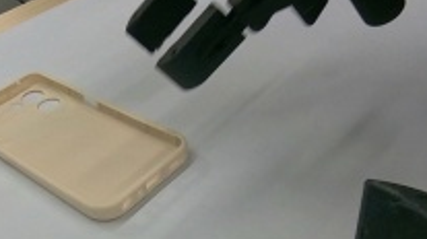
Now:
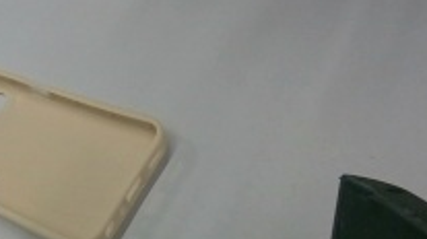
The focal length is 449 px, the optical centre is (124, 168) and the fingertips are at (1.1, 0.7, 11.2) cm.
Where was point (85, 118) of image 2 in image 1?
[123, 127]
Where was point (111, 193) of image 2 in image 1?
[132, 178]
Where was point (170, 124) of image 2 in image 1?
[193, 143]
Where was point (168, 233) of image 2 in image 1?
[174, 217]
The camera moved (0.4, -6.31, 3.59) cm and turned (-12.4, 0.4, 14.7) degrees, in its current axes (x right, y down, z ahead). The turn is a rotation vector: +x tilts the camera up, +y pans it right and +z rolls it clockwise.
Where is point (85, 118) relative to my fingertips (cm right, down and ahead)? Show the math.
Same point in image 1: (123, 127)
Lens distortion: small
With the camera's turn undone = (123, 127) rotated by (12.4, -0.4, -14.7) degrees = (96, 29)
Parallax in y = 29 - 118 = -89 px
Pixels from centre = 29 - 168 = -139 px
Depth = (focal length · move down - pixels from centre · move ahead) / parallax = (449 · (-6.31) - (-139) · 3.59) / (-89) = (-2833.19 - (-499.01)) / (-89) = -2334.18 / (-89) = 26.2 cm
Right of the camera = (x - centre x) · depth / focal length = (85 - 124) · 26.2 / 449 = -2.3 cm
Down from the camera = (y - centre y) · depth / focal length = (118 - 168) · 26.2 / 449 = -2.9 cm
Offset = (right, down, depth) - fingertips = (-2.3, -2.9, 26.2) - (1.1, 0.7, 11.2) = (-3.4, -3.6, 15.0) cm
Between the fingers? no
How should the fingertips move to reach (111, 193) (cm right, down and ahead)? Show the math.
Same point in image 1: (132, 178)
Lens distortion: small
With the camera's turn undone = (132, 178) rotated by (12.4, -0.4, -14.7) degrees = (119, 79)
Parallax in y = 79 - 193 = -114 px
Pixels from centre = 79 - 168 = -89 px
Depth = (focal length · move down - pixels from centre · move ahead) / parallax = (449 · (-6.31) - (-89) · 3.59) / (-114) = (-2833.19 - (-319.51)) / (-114) = -2513.68 / (-114) = 22.0 cm
Right of the camera = (x - centre x) · depth / focal length = (111 - 124) · 22.0 / 449 = -0.6 cm
Down from the camera = (y - centre y) · depth / focal length = (193 - 168) · 22.0 / 449 = 1.2 cm
Offset = (right, down, depth) - fingertips = (-0.6, 1.2, 22.0) - (1.1, 0.7, 11.2) = (-1.7, 0.5, 10.8) cm
Between the fingers? no
